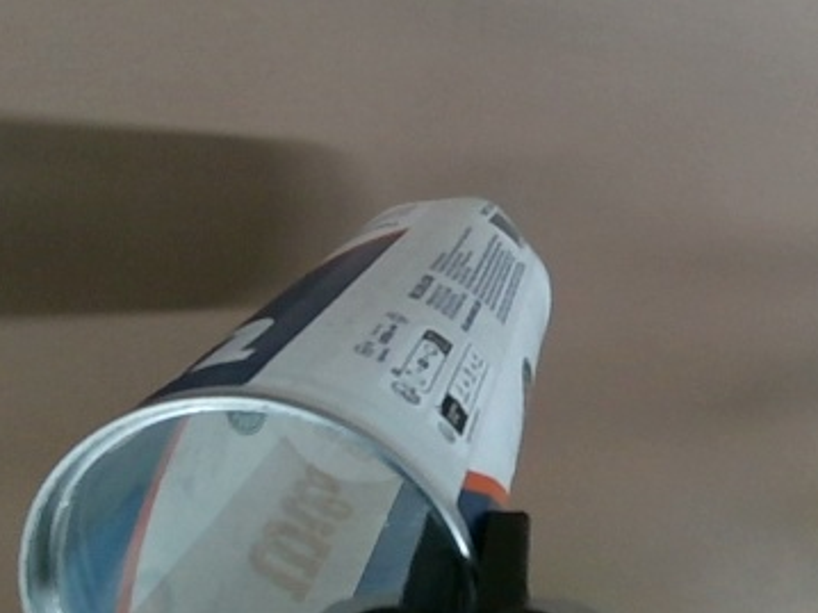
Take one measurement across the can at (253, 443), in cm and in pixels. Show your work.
Physical size ≈ 7.8 cm
Edges: (90, 436), (516, 455)
Size in the image = √((516 − 90)² + (455 − 436)²) = 426 px
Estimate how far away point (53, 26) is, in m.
0.30
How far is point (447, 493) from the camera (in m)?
0.14
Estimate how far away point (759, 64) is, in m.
0.48
